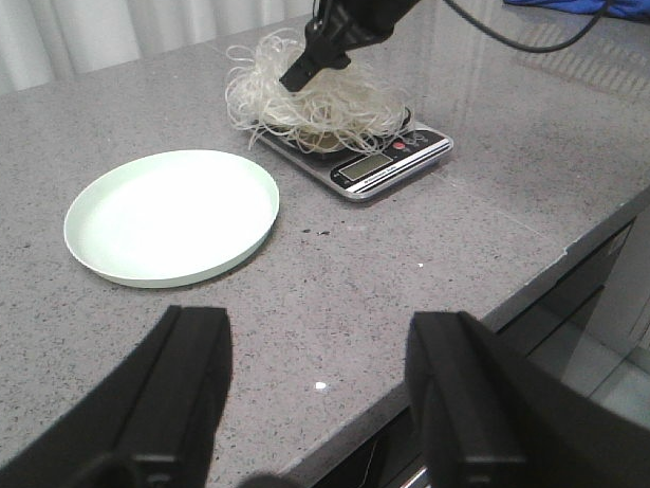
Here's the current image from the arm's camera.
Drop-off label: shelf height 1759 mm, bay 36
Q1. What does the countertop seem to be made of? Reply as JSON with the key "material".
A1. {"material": "stone"}

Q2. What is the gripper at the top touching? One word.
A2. Strands

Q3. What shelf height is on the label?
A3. 1759 mm

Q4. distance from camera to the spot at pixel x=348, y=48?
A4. The camera depth at the spot at pixel x=348, y=48 is 43.7 cm.

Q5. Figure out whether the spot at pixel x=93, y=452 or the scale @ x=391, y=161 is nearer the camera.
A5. Between the scale @ x=391, y=161 and the spot at pixel x=93, y=452, the one more in the foreground is the spot at pixel x=93, y=452.

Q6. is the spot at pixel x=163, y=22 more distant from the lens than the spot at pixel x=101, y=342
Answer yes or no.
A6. Yes

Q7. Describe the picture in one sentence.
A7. A dark gripper reaches into a tangle of pale, thin strands on a digital scale, with an empty whitish dish nearby on a speckled grey counter and two blurry dark gripper fingers in the foreground.

